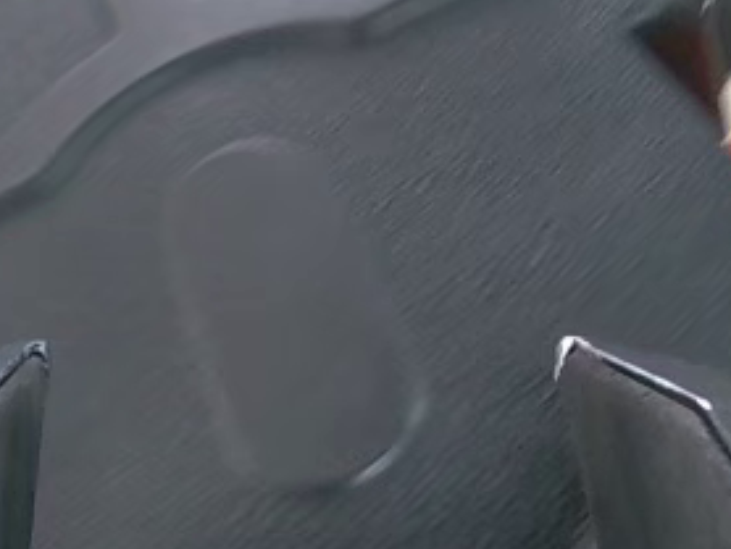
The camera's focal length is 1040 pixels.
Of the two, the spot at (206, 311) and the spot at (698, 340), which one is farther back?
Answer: spot at (206, 311)
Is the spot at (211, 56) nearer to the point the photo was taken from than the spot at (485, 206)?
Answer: No
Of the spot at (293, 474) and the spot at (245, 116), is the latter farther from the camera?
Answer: Yes
